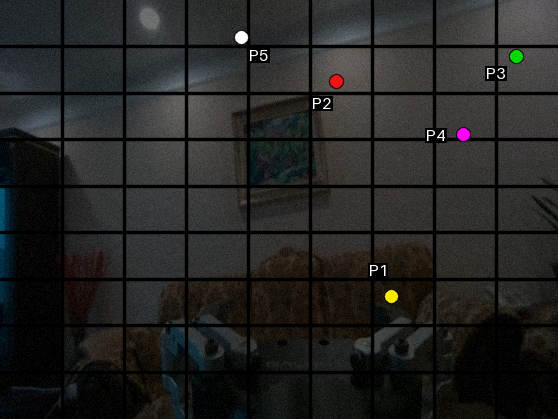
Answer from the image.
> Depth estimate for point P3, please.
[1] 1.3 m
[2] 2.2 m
2
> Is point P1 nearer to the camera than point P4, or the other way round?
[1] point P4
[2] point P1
2
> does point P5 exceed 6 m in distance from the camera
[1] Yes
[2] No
2
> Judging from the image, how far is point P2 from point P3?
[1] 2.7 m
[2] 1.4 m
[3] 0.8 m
2
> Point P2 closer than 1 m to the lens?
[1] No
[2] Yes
1
